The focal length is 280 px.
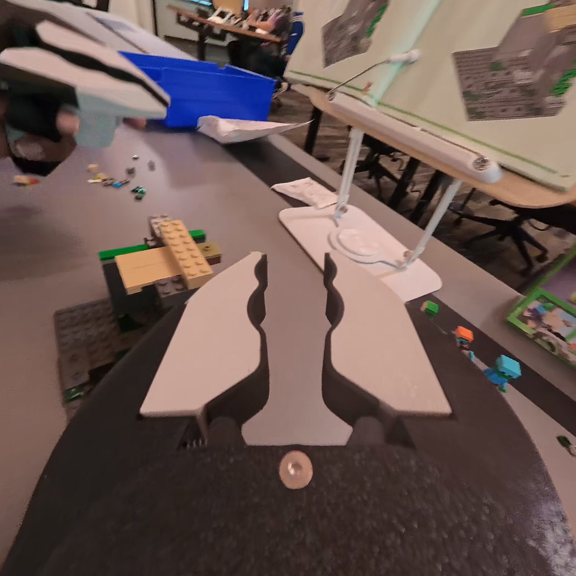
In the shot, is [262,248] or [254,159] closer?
[262,248]

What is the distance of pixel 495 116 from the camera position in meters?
0.23

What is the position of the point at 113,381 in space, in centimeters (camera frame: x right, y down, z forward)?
(-4.3, 2.2, 7.2)

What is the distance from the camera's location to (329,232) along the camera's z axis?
422 millimetres

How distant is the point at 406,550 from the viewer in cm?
4.3

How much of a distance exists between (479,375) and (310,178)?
1.740ft

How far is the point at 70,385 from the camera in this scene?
0.666 feet

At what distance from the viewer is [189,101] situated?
55.6 cm

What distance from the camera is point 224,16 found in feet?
8.63

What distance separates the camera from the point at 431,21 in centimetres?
25.6

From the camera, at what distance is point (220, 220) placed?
392 millimetres

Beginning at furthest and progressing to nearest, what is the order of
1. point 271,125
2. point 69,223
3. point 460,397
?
point 271,125, point 69,223, point 460,397

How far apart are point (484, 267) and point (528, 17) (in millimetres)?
1938

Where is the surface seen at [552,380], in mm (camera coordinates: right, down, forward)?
(291, 99, 306)

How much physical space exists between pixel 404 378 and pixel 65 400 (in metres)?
0.23

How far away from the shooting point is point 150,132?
0.56m

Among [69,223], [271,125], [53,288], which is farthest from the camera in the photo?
[271,125]

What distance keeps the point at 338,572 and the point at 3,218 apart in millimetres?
436

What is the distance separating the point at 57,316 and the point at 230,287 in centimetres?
22.3

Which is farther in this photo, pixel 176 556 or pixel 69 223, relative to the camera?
pixel 69 223

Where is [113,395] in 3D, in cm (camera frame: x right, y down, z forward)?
(-4.1, 2.5, 6.9)

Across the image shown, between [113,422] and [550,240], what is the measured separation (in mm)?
3301

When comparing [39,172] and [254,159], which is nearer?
[39,172]
